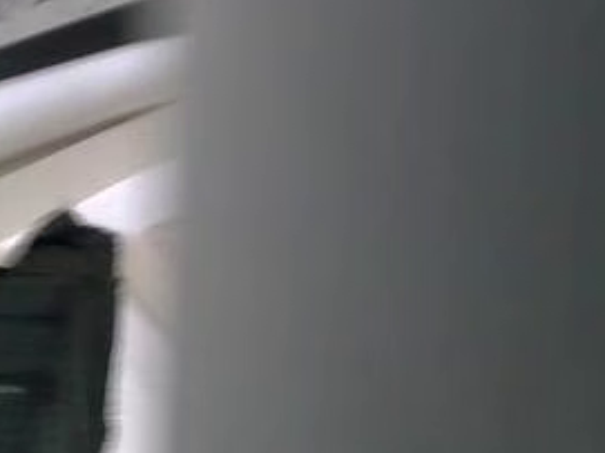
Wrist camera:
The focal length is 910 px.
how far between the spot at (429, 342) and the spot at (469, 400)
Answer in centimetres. 0.5 cm
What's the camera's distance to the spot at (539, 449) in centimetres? 6.6 cm
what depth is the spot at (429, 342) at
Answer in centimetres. 6.5 cm
